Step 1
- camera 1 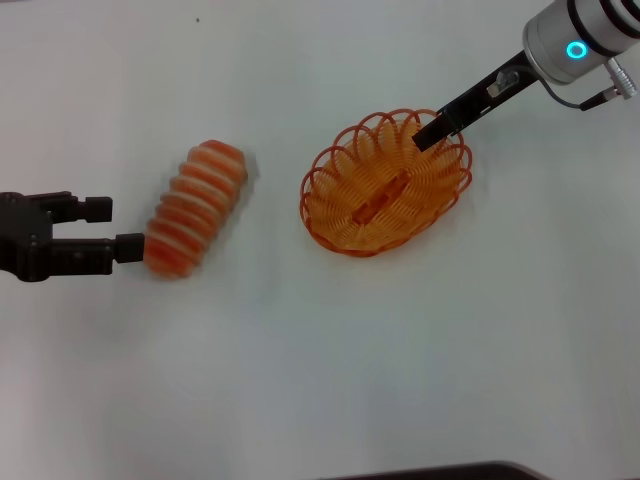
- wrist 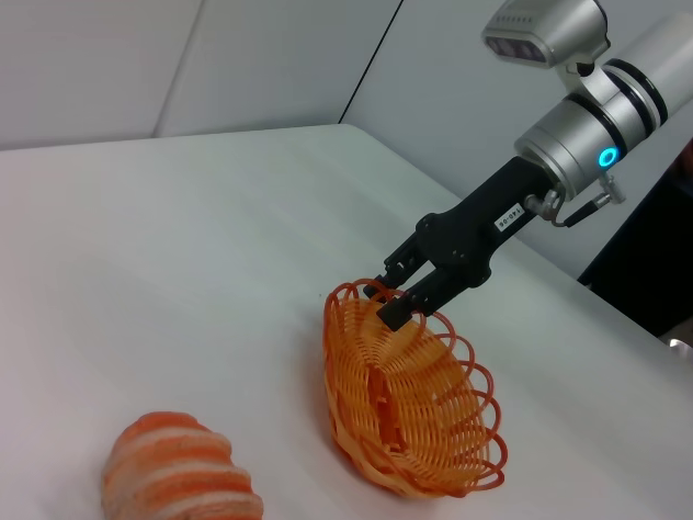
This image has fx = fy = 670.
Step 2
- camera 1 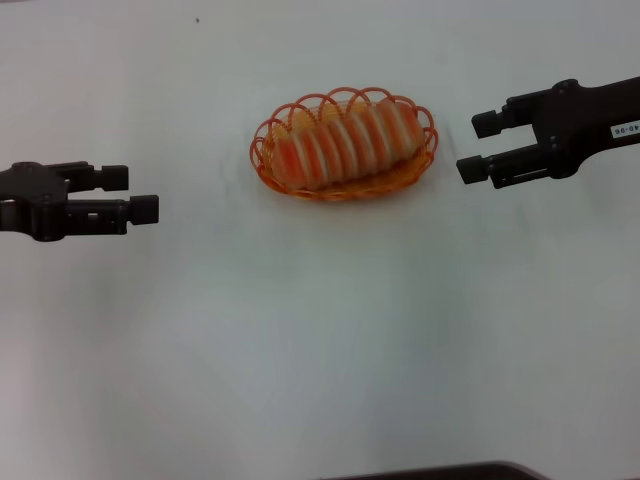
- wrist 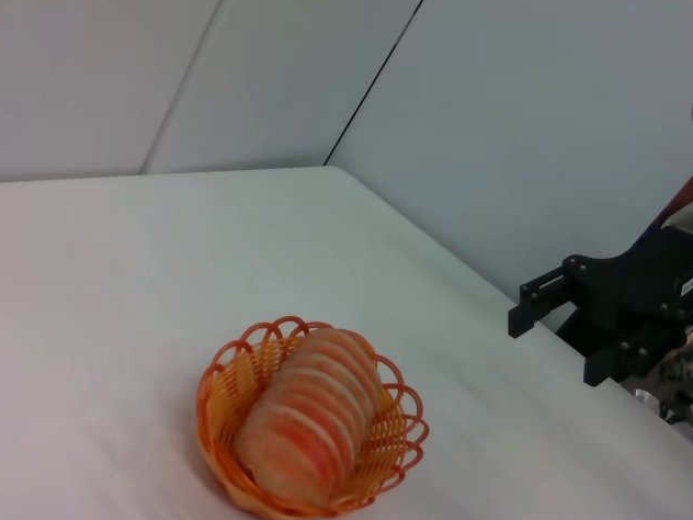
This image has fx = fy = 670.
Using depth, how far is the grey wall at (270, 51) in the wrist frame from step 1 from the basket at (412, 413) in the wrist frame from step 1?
Around 42.8 cm.
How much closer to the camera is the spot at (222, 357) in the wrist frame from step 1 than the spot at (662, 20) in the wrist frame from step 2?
30.5 cm.
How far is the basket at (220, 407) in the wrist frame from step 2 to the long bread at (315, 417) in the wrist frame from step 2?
Around 5.7 cm.
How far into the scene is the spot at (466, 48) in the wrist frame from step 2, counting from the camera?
Around 82.9 cm.
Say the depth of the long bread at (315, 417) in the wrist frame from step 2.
Around 36.2 cm.
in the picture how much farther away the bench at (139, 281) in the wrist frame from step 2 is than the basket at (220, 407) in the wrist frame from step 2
Around 8.9 cm.
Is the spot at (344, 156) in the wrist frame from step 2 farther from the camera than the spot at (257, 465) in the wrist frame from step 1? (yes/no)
Yes.
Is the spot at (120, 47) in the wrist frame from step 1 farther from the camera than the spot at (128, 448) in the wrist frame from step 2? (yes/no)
Yes.
